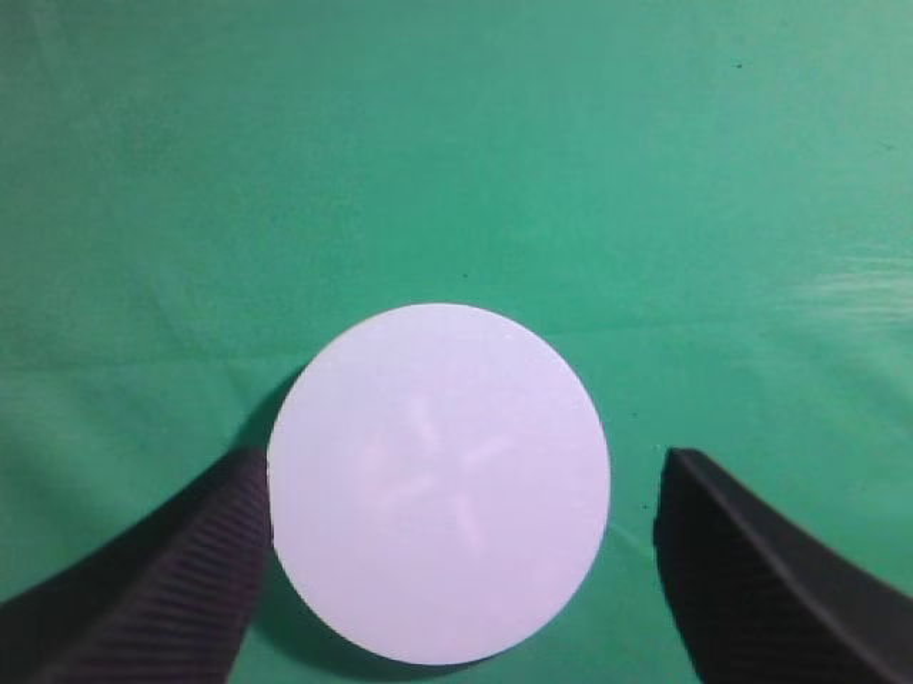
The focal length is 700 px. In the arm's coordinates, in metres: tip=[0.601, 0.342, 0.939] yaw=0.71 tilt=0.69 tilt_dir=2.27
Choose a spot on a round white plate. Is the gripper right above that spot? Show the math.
Round white plate: pixel (438, 452)
Spot straight below the gripper: (460, 525)
Error right in the picture ≈ -0.008 m
Error up in the picture ≈ 0.024 m
Picture right, in the arm's axes = (cos(yaw), sin(yaw)) = (cos(0.71), sin(0.71)) = (0.758, 0.652)
Picture up, in the arm's axes = (-sin(yaw), cos(yaw)) = (-0.652, 0.758)
Move = error right × picture right + error up × picture up = -0.008 × (0.758, 0.652) + 0.024 × (-0.652, 0.758) = (-0.022, 0.013) m
Target = tip + move = (0.601, 0.342) + (-0.022, 0.013) = (0.579, 0.355) m
Distance to move = √((-0.022)² + 0.013²) = 0.026 m
Lined up (within 0.02 m)? 0.026 ≥ 0.02, so no
